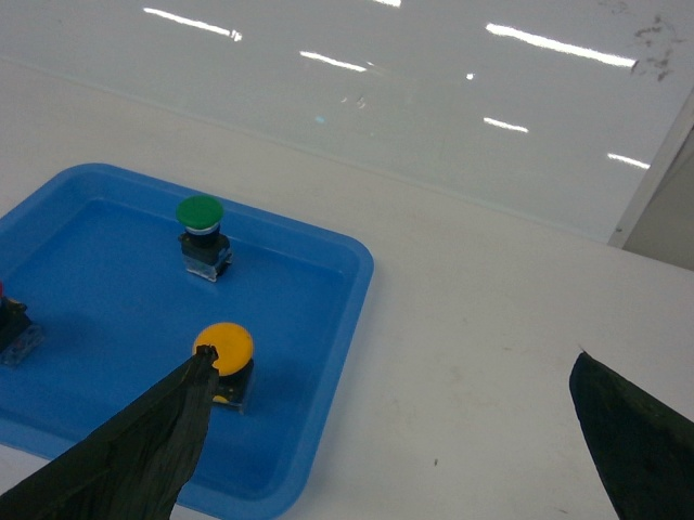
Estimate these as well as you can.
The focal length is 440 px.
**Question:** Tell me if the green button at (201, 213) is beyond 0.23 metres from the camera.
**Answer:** Yes.

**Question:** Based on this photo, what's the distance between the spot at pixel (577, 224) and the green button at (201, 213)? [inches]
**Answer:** 17.7 inches.

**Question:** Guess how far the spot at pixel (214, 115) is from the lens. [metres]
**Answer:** 0.573 metres.

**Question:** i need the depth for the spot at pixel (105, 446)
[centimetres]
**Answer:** 6.8 centimetres.

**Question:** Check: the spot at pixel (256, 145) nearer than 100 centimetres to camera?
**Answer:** Yes.

